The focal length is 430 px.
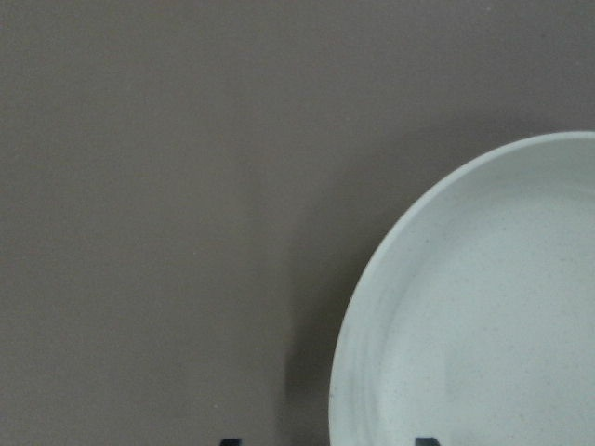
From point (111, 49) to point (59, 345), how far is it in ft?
0.393

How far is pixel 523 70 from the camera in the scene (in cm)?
19.0

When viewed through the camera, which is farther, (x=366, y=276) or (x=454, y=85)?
(x=454, y=85)

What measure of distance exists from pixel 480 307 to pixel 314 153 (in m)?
0.096

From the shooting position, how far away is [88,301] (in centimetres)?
17.2

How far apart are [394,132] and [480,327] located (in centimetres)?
9.1

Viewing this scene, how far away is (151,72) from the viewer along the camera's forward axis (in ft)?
0.574

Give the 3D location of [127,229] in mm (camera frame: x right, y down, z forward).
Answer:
(-68, 2, 174)

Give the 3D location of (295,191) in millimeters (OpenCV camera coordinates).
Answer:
(-1, -14, 180)

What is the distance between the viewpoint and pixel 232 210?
178mm

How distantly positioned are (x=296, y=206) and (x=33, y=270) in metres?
0.107

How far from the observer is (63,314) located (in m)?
0.172

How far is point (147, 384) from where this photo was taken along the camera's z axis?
0.573ft

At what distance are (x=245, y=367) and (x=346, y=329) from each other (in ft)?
0.154

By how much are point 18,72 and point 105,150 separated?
4.5cm

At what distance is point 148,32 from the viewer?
0.175m

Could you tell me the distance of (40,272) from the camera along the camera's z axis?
0.171 metres

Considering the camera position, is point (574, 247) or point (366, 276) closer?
point (366, 276)

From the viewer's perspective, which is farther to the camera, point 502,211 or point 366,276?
point 502,211

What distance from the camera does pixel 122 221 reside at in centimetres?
17.4

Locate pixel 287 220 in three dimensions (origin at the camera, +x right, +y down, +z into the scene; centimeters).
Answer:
(-0.4, -0.2, 18.0)
